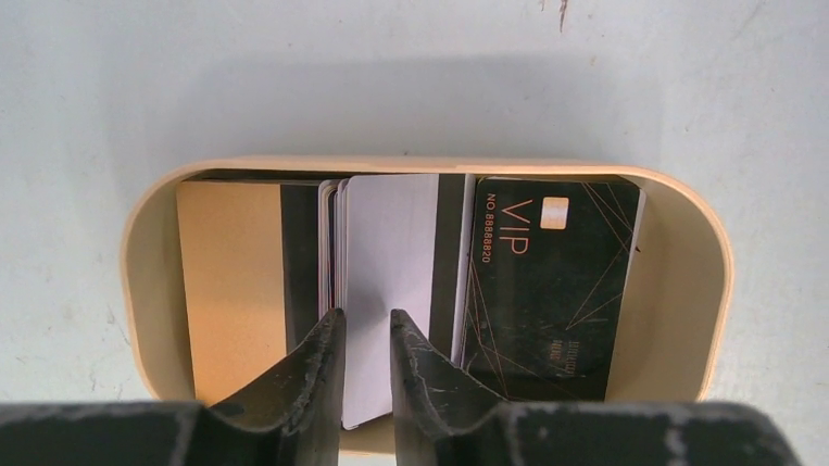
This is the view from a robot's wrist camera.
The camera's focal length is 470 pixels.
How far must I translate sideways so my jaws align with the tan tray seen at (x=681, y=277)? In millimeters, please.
110 mm right
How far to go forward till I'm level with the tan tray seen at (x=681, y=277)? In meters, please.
around 0.018 m
